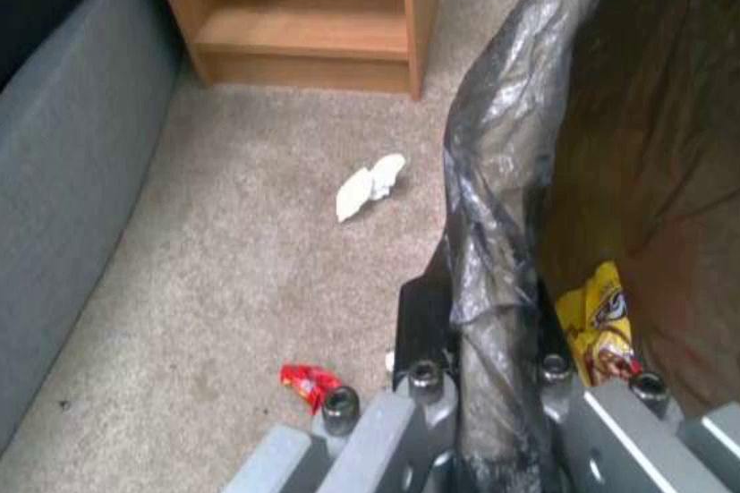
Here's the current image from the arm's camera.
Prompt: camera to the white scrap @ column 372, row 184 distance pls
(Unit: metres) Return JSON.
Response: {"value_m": 0.652}

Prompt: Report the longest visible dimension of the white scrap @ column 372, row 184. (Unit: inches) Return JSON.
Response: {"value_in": 4.3}

